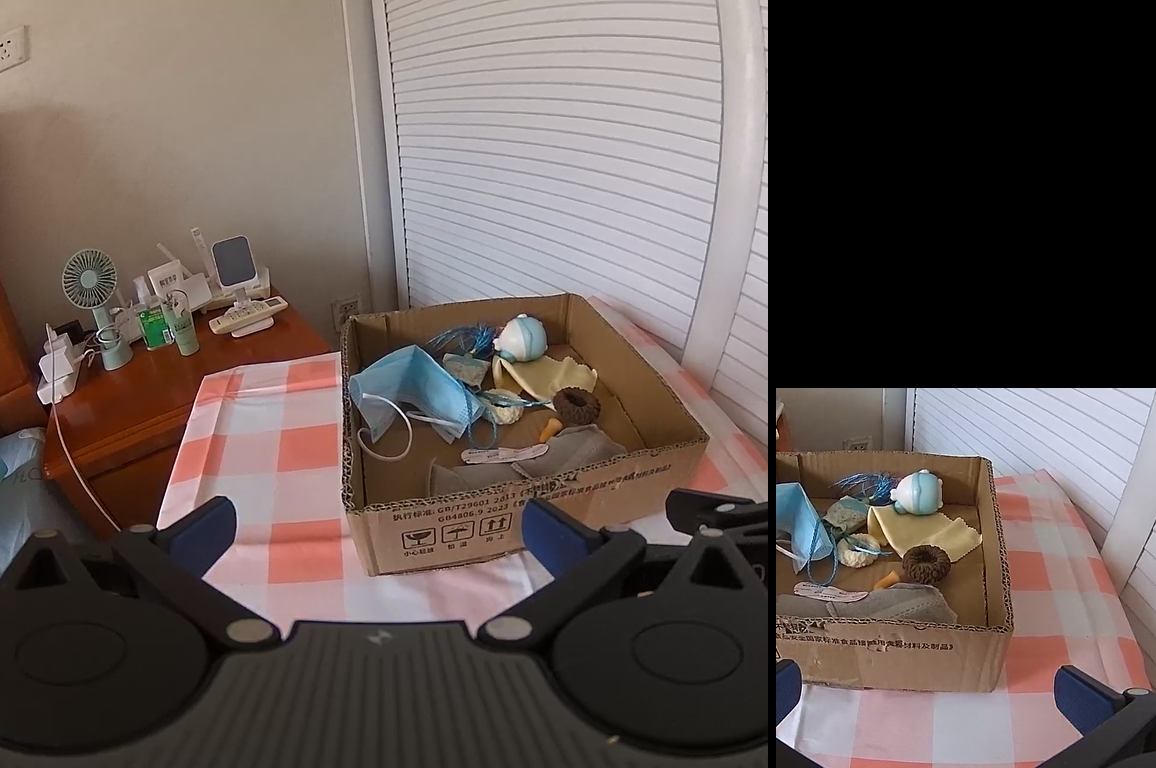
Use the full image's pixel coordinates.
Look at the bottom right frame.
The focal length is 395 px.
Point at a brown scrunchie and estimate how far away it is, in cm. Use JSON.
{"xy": [925, 565], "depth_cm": 33.1}
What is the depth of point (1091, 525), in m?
0.495
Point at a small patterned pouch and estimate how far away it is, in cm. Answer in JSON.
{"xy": [846, 524], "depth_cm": 37.1}
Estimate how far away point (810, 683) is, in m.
0.281
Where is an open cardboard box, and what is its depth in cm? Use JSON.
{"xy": [848, 651], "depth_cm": 24.8}
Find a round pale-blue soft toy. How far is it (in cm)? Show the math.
Position in the image: (920, 493)
Endpoints: (890, 493), (941, 492)
Span in pixels = √((941 − 890)² + (493 − 492)²) = 51 px
Real span ≈ 5.6 cm
Distance = focal length × real span ÷ span in pixels = 395 × 5.6 ÷ 51 = 43.4 cm
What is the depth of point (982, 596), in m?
0.336
